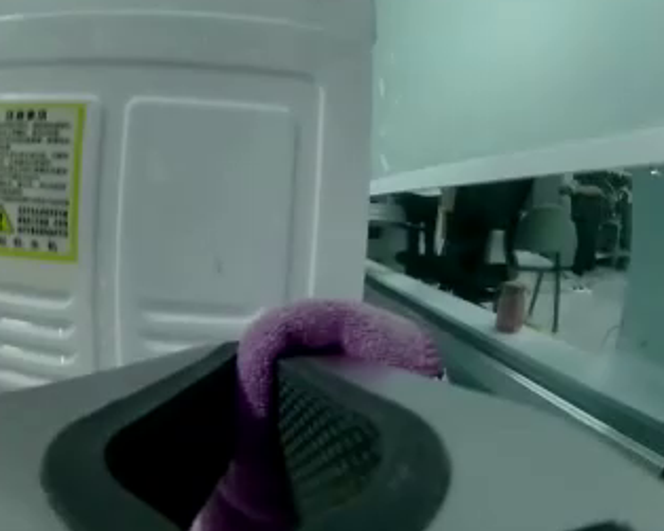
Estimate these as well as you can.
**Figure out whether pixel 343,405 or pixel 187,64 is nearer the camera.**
Pixel 343,405

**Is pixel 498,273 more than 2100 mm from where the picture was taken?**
No

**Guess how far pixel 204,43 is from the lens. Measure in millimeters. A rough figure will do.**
101 mm

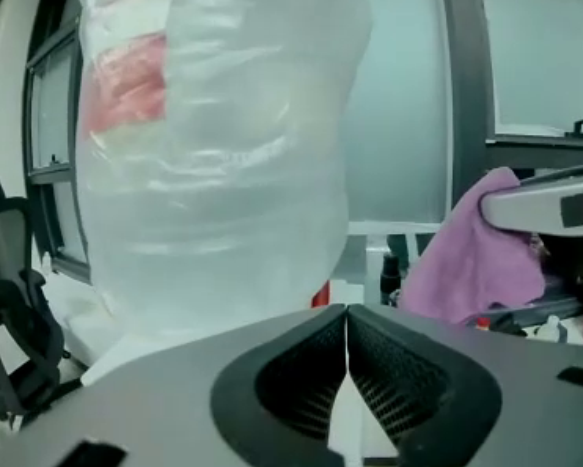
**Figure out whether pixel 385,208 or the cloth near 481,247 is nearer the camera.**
The cloth near 481,247

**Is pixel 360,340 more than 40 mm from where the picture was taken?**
Yes

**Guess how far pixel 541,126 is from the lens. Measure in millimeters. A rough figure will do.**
430 mm

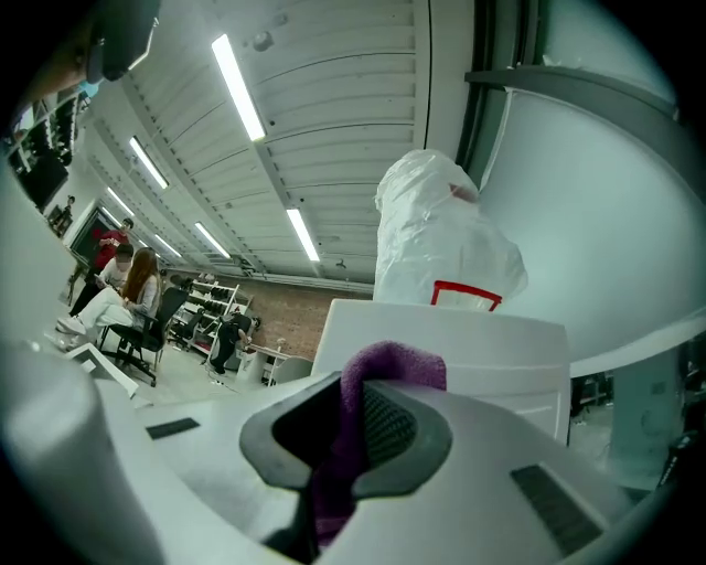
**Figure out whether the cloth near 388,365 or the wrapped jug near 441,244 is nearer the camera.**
The cloth

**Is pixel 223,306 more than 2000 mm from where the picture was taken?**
Yes

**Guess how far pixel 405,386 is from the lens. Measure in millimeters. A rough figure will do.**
81 mm

